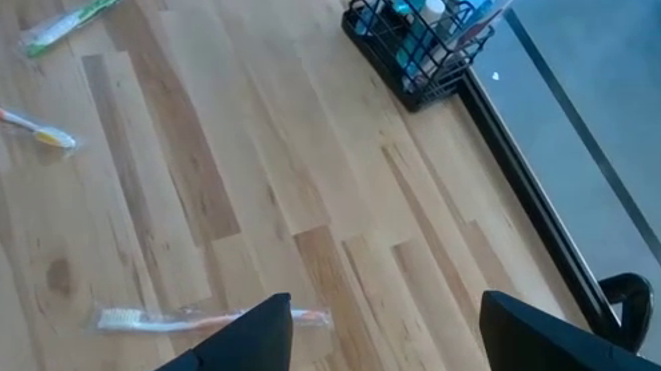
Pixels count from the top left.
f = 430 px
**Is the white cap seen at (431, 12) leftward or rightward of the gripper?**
right

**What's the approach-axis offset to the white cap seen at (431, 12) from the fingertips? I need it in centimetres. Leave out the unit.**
41.2

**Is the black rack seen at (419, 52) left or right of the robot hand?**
right

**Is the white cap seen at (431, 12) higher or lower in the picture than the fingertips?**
higher

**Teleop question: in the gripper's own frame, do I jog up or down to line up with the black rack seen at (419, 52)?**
up

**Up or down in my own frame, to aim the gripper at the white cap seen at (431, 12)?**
up

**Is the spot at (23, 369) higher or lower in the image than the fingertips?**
lower

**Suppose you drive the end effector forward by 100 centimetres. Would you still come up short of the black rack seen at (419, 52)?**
nope

